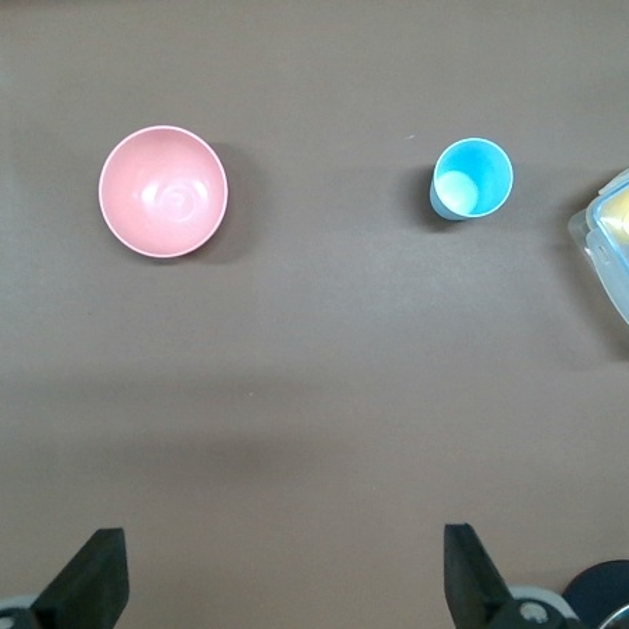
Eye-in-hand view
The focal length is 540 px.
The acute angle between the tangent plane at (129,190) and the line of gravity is 48 deg.
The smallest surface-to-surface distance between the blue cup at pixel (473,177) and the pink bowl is 21.3 cm.
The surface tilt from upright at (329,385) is 90 deg.
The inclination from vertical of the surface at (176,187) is 82 deg.
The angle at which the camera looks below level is 88 deg.
